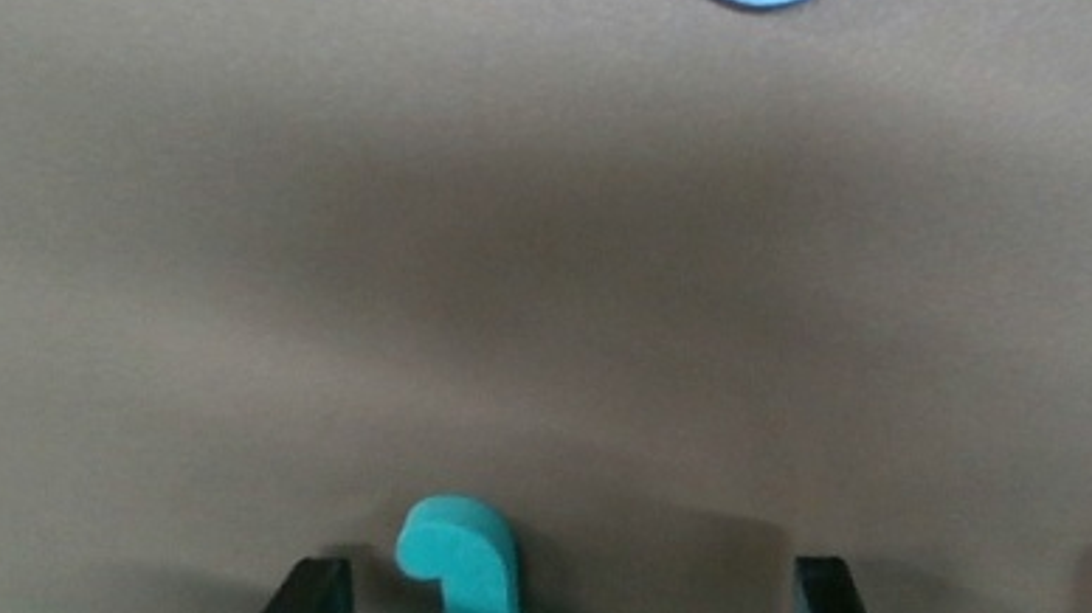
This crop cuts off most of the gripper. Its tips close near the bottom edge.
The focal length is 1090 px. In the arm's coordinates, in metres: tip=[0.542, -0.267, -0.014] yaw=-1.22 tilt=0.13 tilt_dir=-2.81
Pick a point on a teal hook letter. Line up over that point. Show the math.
Teal hook letter: pixel (457, 546)
Where the gripper would land: (570, 607)
Gap right in the picture: about -0.015 m
Gap up in the picture: about 0.016 m
Picture right, in the arm's axes = (cos(yaw), sin(yaw)) = (cos(-1.22), sin(-1.22)) = (0.344, -0.939)
Picture up, in the arm's axes = (-sin(yaw), cos(yaw)) = (0.939, 0.344)
Move = gap right * picture right + gap up * picture up = -0.015 * (0.344, -0.939) + 0.016 * (0.939, 0.344) = (0.010, 0.020) m
Goal = tip + move = (0.542, -0.267) + (0.010, 0.020) = (0.552, -0.247) m
Length of the move = sqrt(0.010^2 + 0.020^2) = 0.022 m
Lined up before moving (within 0.02 m)? 0.022 >= 0.02, so no
